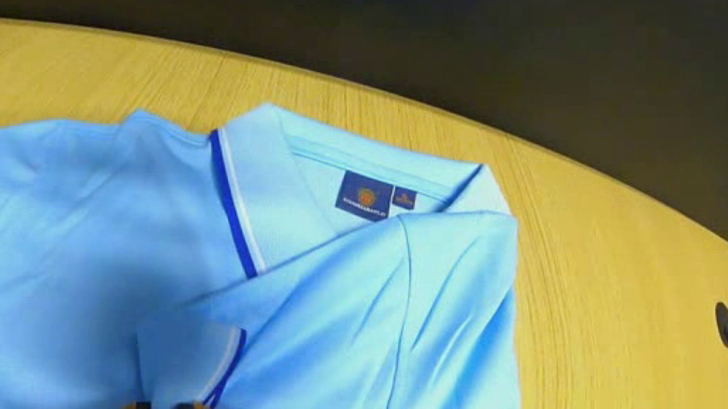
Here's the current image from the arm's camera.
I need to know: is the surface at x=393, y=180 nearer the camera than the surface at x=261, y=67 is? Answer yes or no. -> yes
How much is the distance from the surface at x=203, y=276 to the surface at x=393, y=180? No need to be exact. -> Around 11 centimeters.
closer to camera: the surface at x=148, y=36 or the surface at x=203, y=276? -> The surface at x=203, y=276, by the look of it.
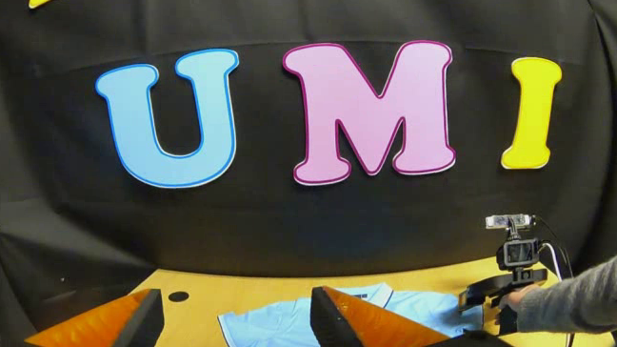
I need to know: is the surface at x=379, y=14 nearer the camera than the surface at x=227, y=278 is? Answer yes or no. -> yes
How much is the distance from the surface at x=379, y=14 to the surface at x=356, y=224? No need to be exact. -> Around 51 centimeters.
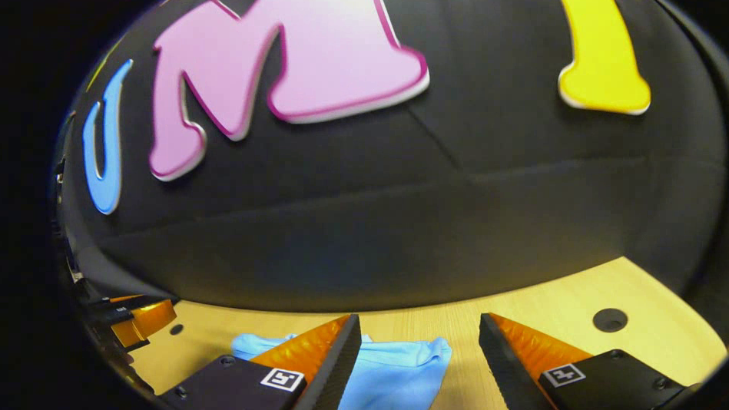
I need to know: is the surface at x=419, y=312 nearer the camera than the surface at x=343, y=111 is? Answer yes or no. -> no
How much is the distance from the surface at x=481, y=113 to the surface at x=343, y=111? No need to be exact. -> Around 12 centimeters.
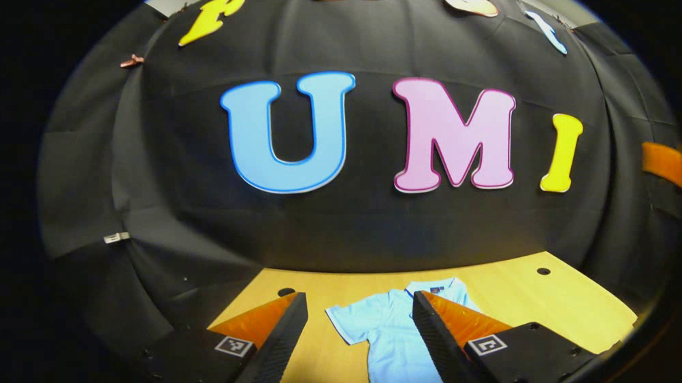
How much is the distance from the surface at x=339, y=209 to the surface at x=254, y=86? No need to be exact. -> Around 42 centimeters.
